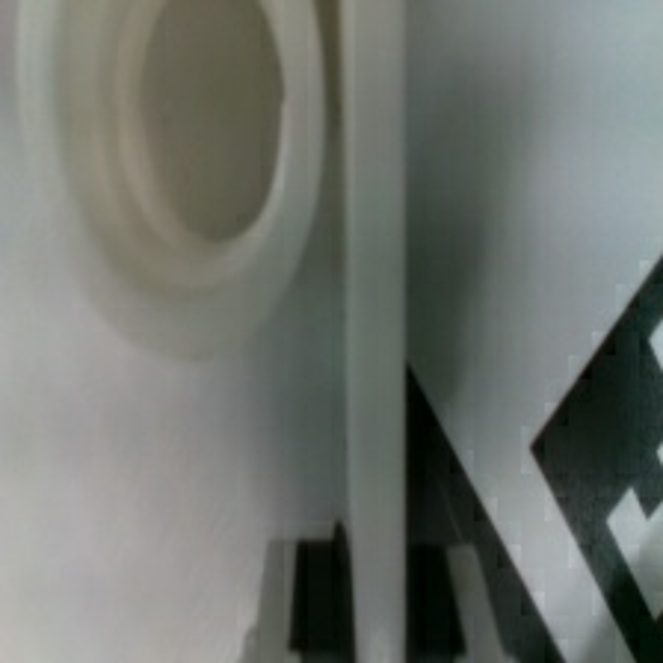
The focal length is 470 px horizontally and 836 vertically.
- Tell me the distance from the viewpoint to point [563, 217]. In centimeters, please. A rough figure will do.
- 9 cm
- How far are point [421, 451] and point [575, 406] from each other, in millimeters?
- 30 mm
